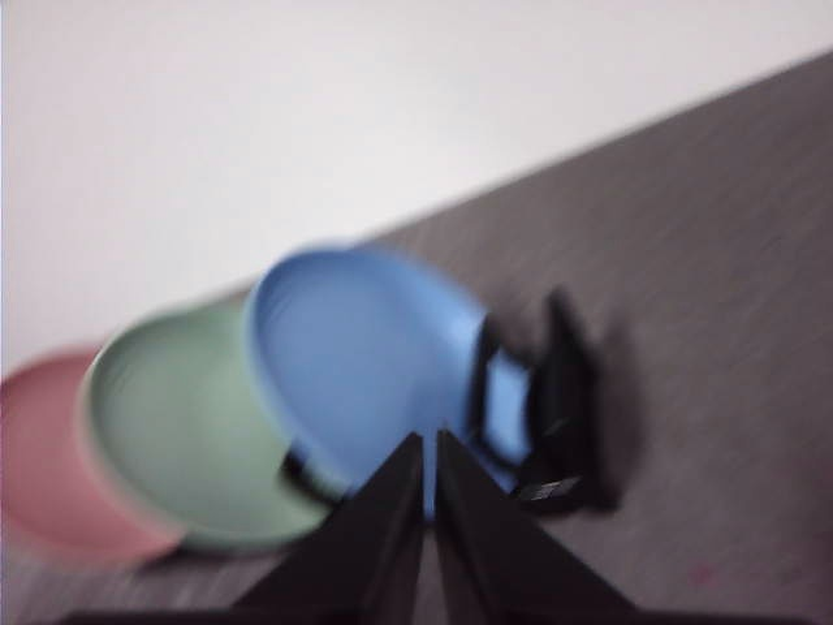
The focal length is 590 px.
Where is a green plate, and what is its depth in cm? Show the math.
Location: (180, 435)
Edge pixels: (142, 323), (236, 547)
Apparent size = √((236 − 142)² + (547 − 323)²) = 243 px
Actual size ≈ 17.3 cm
Depth = focal length × actual size ÷ apparent size = 590 × 17.3 ÷ 243 = 42.0 cm
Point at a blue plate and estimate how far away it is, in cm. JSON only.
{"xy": [362, 337], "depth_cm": 37.5}
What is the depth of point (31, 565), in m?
0.587
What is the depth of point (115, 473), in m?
0.356
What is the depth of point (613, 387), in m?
0.390
